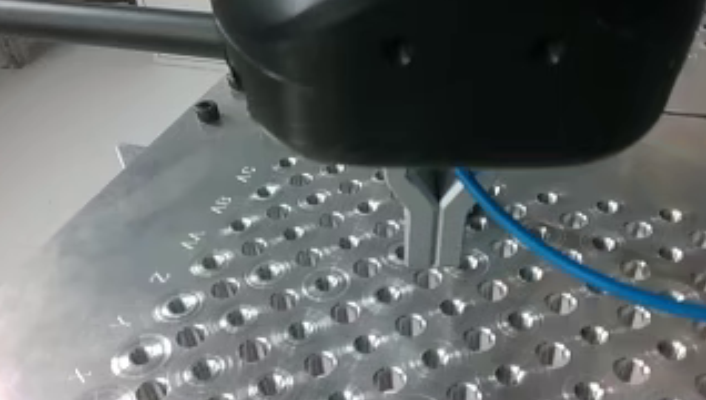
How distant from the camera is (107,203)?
25.5 centimetres

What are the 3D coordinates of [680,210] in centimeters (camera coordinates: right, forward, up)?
(11.1, 22.5, -0.3)

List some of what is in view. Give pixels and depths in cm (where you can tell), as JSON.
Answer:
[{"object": "blue cable", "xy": [624, 294]}, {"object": "desk", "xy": [238, 370], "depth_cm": 18.7}]

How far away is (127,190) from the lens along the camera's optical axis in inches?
10.29

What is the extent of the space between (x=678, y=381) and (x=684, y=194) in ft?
0.274

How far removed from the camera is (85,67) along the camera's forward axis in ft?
6.462

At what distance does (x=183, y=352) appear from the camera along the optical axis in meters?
0.194

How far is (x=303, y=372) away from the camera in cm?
18.5

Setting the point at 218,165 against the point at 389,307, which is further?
the point at 218,165

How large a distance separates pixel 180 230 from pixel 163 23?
0.269 m

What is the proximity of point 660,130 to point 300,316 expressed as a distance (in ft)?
0.536

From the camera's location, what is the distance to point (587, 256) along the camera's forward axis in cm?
21.1

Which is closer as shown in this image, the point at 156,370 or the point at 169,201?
the point at 156,370

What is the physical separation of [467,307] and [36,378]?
0.123 metres

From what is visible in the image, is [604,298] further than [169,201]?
No

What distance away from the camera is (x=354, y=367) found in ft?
0.604

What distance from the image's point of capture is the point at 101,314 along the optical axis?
0.209 metres

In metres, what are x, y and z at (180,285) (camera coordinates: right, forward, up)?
(-0.054, 0.217, -0.027)
